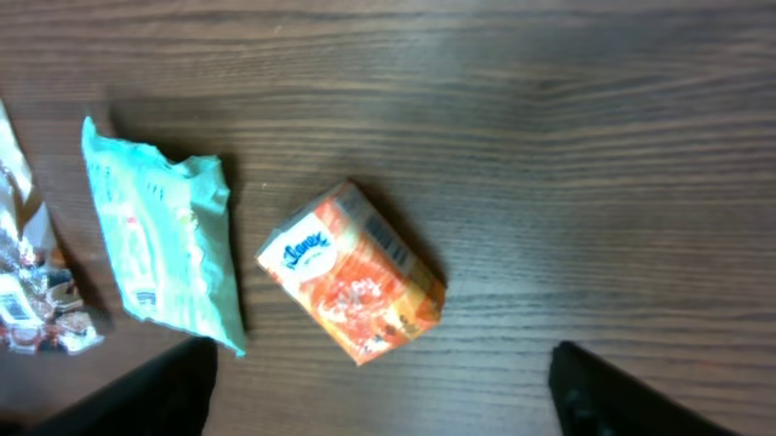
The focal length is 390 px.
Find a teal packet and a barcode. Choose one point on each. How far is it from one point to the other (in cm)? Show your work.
Teal packet: pixel (160, 198), depth ≈ 17.4 cm
Barcode: pixel (378, 229), depth ≈ 17.1 cm
Difference in the image plane ≈ 9.8 cm
Depth difference = 17.4 − 17.1 = 0.3 cm
Total distance = √(difference in the image plane² + depth difference²) = √(9.8² + 0.3²) = 9.8 cm
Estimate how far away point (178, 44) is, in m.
0.175
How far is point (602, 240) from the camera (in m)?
0.163
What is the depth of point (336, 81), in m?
0.165
